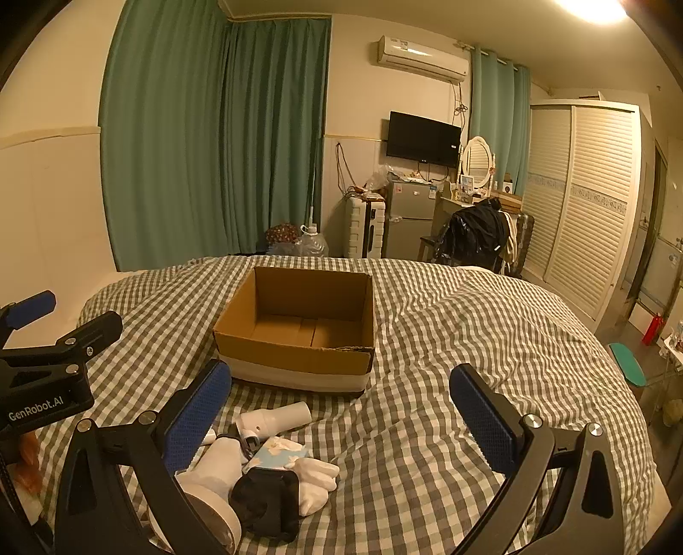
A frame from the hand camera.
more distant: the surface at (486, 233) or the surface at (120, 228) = surface at (486, 233)
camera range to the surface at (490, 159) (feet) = 7
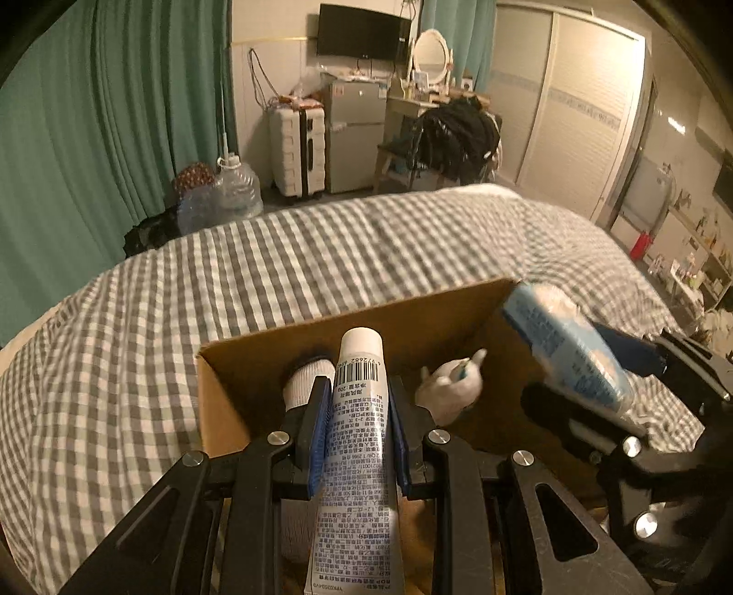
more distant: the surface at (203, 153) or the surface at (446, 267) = surface at (203, 153)
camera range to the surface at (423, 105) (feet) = 5
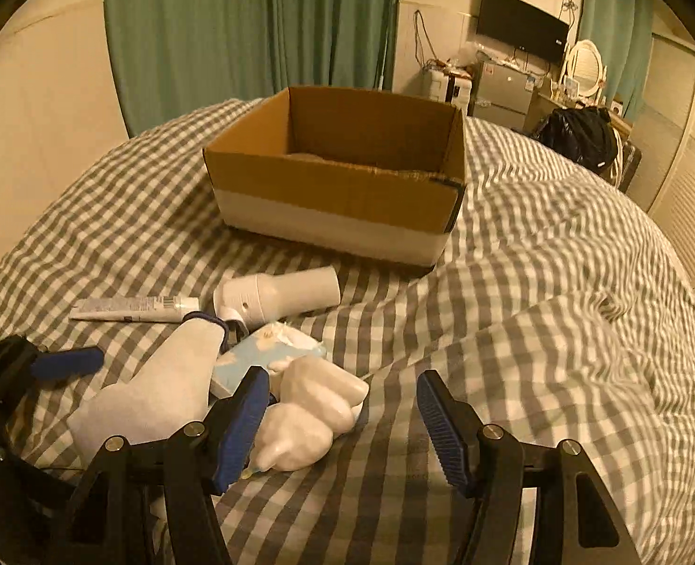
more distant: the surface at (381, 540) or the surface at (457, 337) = surface at (457, 337)
